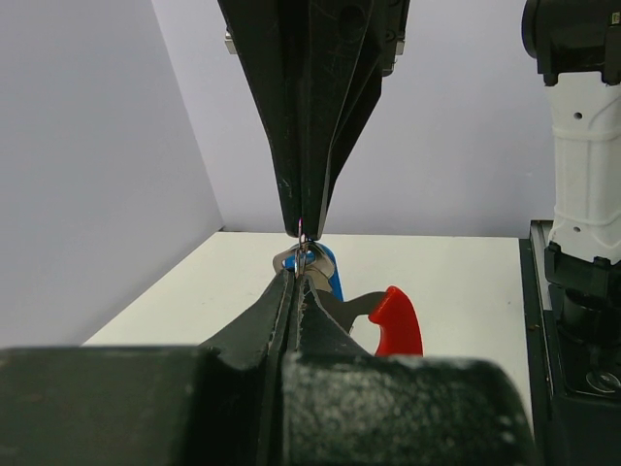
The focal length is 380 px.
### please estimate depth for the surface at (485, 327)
approx. 529 millimetres

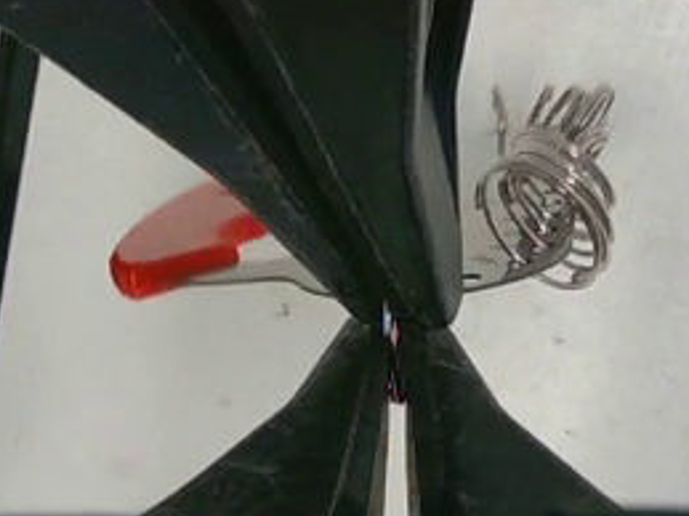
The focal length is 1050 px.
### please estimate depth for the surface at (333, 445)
approx. 97 millimetres

